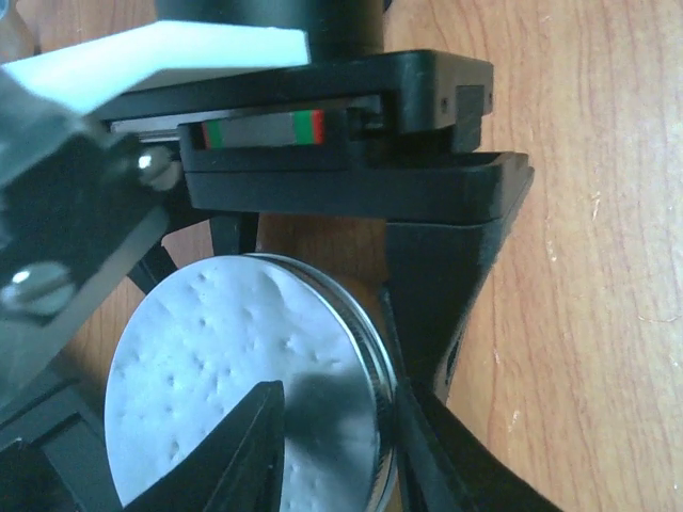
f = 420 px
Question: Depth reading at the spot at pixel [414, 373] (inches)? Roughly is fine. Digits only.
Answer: 4

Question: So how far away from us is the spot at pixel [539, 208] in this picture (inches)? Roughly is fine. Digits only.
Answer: 5

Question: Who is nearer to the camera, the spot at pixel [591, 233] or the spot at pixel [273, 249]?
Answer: spot at pixel [591, 233]

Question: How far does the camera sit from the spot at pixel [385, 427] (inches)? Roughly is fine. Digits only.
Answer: 4

